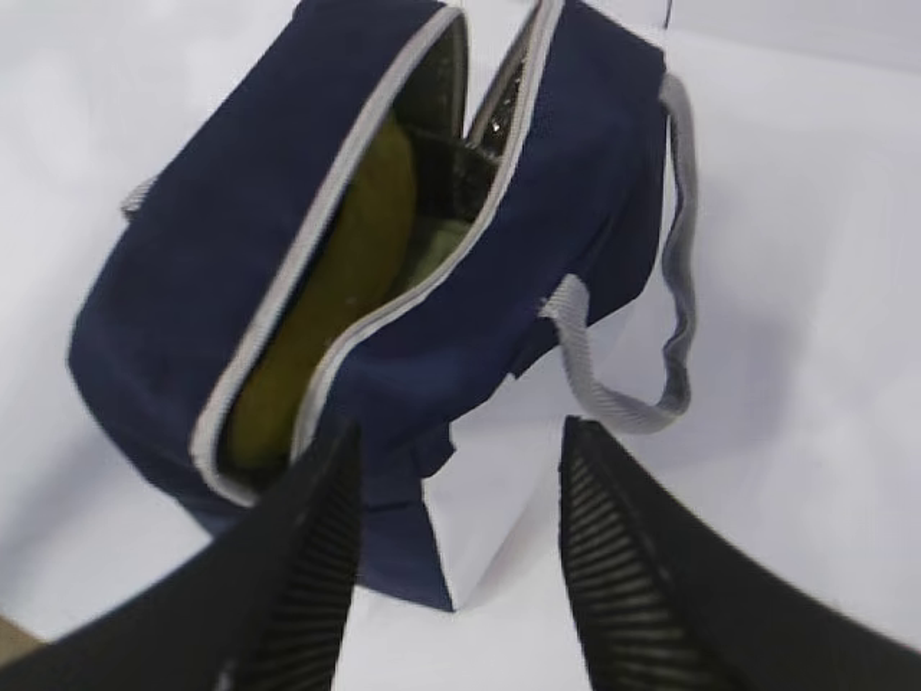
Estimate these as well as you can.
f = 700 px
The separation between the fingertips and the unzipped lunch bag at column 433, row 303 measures 13.1 cm.
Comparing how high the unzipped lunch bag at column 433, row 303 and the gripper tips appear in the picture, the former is higher.
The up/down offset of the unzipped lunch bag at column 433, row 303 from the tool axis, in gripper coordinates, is 2.4 cm down.
